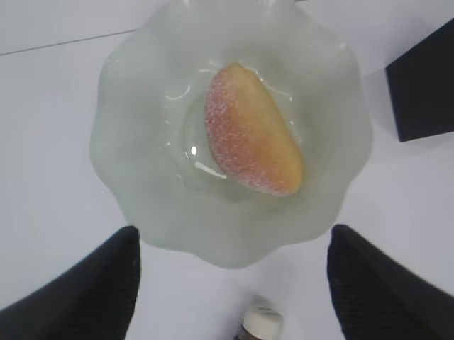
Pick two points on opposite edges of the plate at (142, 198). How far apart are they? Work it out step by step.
Real size ~ 22.3 cm
Opposite edges: (91, 134), (372, 134)
Size in pixels = 372 - 91 = 281 px
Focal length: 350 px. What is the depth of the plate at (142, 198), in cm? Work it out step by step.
Depth = focal length * real size / size in pixels = 350 * 22.3 / 281 = 27.8 cm
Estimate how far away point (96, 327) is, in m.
0.09
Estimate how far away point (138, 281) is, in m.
0.12
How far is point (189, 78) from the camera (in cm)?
32.6
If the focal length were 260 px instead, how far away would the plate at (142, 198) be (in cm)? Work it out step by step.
Depth = focal length * real size / size in pixels = 260 * 22.3 / 281 = 20.6 cm
